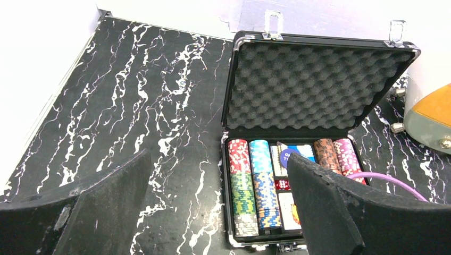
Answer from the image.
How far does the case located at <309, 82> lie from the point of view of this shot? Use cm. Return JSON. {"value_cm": 39.8}
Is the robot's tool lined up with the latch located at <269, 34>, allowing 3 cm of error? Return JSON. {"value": false}
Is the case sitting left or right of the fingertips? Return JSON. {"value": "right"}
